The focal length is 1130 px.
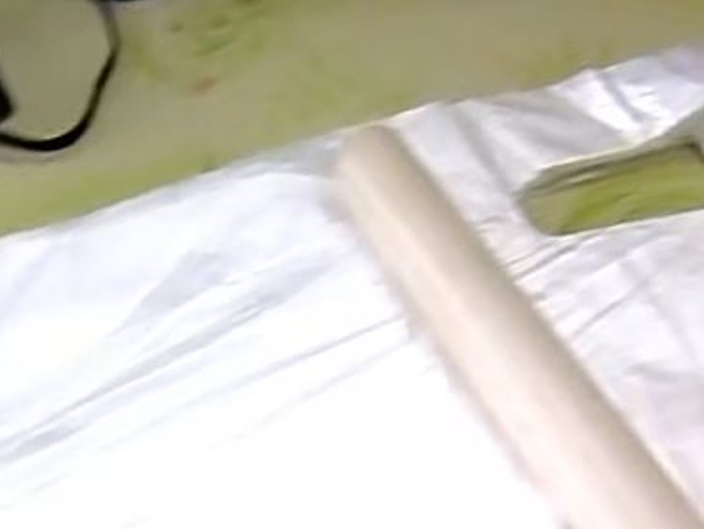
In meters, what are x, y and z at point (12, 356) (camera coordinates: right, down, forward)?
(-0.153, 0.042, 0.518)

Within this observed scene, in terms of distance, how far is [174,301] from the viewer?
1.731 ft

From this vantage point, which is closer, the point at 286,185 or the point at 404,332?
the point at 404,332

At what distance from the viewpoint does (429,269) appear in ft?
1.546

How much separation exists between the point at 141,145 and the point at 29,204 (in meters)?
0.064

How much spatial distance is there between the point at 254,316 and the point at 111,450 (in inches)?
3.39

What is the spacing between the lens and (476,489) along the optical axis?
44.7 centimetres

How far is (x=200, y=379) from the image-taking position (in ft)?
1.654

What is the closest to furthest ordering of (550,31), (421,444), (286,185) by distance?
1. (421,444)
2. (286,185)
3. (550,31)

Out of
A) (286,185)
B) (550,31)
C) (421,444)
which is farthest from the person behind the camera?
(550,31)

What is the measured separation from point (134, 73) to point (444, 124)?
0.182 meters

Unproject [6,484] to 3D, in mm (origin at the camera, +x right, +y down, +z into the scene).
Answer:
(-146, 94, 484)

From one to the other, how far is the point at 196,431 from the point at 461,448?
0.117 m

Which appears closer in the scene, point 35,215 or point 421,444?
point 421,444

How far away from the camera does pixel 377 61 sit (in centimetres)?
61.4

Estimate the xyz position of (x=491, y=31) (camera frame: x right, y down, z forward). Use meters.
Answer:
(0.076, -0.125, 0.619)

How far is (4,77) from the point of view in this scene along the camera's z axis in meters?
0.641

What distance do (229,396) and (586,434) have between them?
16.5cm

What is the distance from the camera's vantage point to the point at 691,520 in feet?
1.274

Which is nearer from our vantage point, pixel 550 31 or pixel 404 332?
pixel 404 332

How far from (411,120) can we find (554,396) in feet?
0.639

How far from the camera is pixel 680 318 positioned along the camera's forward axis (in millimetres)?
473

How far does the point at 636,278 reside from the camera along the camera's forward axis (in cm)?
49.0
